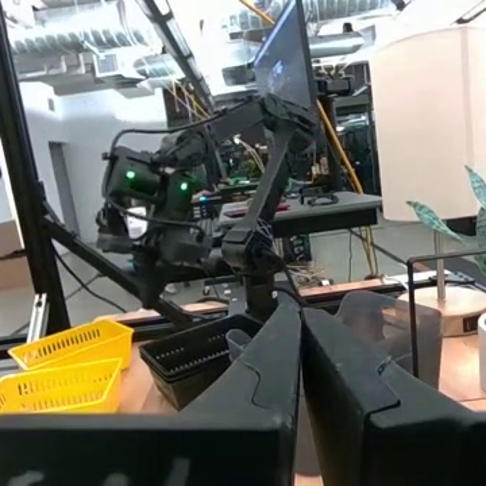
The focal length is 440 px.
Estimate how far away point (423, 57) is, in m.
0.528
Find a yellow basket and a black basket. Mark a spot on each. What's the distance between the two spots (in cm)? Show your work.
Yellow basket: pixel (95, 342), depth ≈ 64.6 cm
Black basket: pixel (185, 358), depth ≈ 54.3 cm
Gap across the image ≈ 15.2 cm
Depth gap = 64.6 − 54.3 = 10.3 cm
Total distance = √(gap across the image² + depth gap²) = √(15.2² + 10.3²) = 18.4 cm
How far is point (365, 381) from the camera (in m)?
0.066
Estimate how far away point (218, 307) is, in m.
0.844
